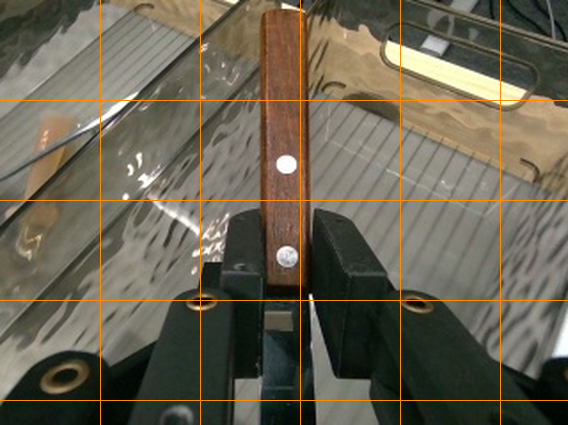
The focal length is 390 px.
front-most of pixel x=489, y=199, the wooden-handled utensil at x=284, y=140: wooden-handled utensil at x=284, y=140
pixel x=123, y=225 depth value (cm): 16
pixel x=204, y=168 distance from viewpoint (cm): 19
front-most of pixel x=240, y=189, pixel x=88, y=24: pixel x=240, y=189
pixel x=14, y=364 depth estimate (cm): 13
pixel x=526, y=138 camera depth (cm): 24
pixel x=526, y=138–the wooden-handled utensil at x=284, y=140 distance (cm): 20
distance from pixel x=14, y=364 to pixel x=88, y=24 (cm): 28
